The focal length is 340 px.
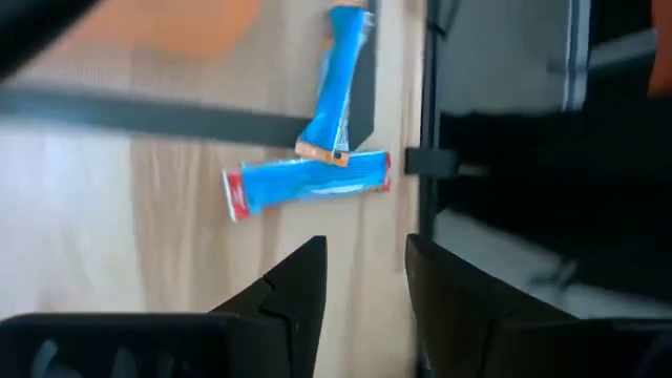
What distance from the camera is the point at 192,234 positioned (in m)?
0.247

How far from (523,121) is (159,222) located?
0.345m

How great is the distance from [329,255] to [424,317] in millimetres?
207

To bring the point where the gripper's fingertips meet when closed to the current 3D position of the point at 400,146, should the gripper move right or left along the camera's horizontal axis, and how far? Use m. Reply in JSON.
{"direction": "right", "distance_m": 0.049}

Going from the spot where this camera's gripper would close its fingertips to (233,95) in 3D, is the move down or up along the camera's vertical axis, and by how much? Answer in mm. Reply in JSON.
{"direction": "up", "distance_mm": 93}

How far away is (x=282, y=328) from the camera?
5.6 centimetres

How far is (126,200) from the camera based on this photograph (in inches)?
9.04

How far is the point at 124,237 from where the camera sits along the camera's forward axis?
0.229m

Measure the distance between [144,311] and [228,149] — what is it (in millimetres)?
128

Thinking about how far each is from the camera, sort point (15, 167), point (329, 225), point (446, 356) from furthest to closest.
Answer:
point (329, 225)
point (15, 167)
point (446, 356)

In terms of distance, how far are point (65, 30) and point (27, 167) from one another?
8.9 cm

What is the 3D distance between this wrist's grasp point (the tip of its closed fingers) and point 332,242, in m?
0.187

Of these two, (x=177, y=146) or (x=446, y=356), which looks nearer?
(x=446, y=356)

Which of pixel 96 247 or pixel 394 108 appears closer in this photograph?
pixel 96 247

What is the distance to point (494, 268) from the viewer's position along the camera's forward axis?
341 mm

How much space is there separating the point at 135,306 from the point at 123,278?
0.069 feet

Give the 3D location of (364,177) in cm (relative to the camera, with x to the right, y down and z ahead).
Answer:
(2.3, -1.2, 29.3)

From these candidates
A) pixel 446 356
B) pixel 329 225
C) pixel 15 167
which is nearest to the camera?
pixel 446 356

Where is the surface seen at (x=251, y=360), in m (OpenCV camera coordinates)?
(-0.010, 0.020, 0.041)

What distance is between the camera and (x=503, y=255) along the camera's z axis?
0.339 metres

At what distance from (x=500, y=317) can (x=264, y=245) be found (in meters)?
0.229

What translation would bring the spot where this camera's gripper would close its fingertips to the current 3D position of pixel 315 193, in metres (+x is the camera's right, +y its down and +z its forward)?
(-0.029, -0.018, 0.165)

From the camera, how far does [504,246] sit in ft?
1.110

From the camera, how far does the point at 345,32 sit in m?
0.276

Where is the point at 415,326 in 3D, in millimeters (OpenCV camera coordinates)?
(75, 132, 333)

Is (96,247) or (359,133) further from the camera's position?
(359,133)

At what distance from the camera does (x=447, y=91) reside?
337mm
